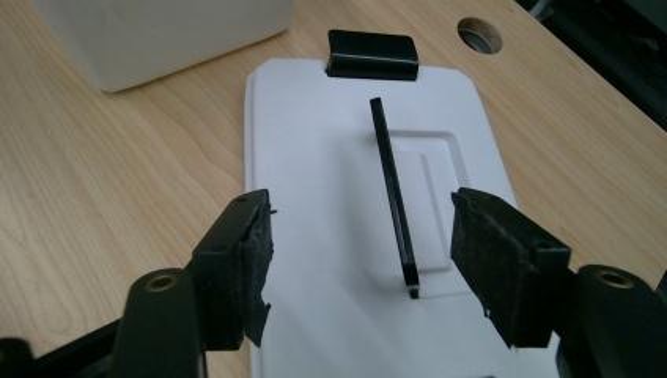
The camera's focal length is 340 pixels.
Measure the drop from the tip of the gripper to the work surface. I'd estimate 4.4 inches.
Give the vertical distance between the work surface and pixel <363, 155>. It's 1.1 inches up.
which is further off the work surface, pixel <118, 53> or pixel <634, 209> It's pixel <118, 53>.
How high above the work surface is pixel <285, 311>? It's 1.0 inches up.
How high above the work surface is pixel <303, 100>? Its height is 1.1 inches.
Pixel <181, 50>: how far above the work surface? Its height is 0.9 inches.
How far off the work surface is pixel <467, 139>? It's 1.0 inches up.
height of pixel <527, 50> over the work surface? Its height is 0.0 inches.
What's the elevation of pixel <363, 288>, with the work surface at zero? It's 1.1 inches up.
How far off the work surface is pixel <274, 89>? Its height is 1.0 inches.
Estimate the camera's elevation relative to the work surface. The camera is at 8.4 inches.
